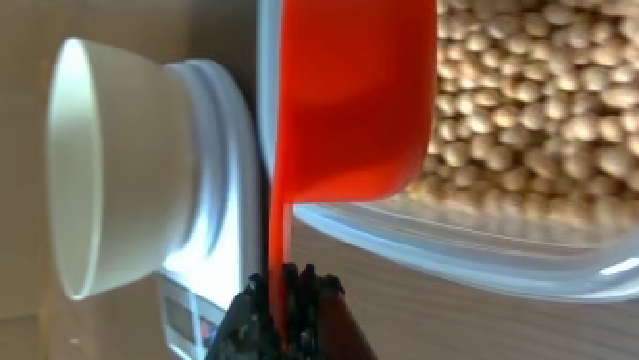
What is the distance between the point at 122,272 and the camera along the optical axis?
0.365 meters

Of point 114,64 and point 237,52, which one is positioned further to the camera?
point 237,52

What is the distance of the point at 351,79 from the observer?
0.096 metres

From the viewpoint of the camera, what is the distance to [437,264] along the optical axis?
6.63 inches

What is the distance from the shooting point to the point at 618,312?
20.2 cm

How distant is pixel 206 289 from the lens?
0.414 meters

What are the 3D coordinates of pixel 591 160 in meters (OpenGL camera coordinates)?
(0.062, 0.005, -0.149)

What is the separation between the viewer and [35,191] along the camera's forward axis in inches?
43.41

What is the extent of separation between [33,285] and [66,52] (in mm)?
838

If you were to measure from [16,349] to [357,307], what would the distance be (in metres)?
1.004

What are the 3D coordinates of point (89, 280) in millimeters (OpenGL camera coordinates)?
(-131, -56, -351)

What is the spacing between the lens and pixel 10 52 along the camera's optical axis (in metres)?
1.061

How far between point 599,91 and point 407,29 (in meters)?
0.070

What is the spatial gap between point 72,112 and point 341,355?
0.426 meters

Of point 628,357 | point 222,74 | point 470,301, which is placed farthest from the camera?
point 222,74

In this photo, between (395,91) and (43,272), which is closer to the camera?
(395,91)

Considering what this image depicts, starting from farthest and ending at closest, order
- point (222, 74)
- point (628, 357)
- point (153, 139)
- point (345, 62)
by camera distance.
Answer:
point (222, 74) > point (153, 139) > point (628, 357) > point (345, 62)

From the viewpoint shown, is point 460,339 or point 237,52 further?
point 237,52

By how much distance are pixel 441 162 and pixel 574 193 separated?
0.041 meters

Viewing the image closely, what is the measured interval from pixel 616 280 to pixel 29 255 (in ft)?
3.756

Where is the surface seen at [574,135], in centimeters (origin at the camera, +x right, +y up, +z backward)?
(6.0, 1.1, -15.2)

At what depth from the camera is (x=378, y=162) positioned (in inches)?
3.98

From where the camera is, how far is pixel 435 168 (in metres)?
0.186
